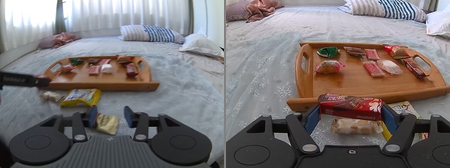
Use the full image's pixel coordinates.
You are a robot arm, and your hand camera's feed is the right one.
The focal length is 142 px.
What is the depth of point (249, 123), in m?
0.17
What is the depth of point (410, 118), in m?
0.09
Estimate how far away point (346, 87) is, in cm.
28.1
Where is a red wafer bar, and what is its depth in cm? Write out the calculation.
Position in the image: (350, 108)
Opposite edges: (318, 103), (380, 110)
Size in pixels = sqrt((380 - 318)^2 + (110 - 103)^2) = 62 px
Actual size: about 6.3 cm
Distance = focal length * actual size / size in pixels = 142 * 6.3 / 62 = 14.4 cm
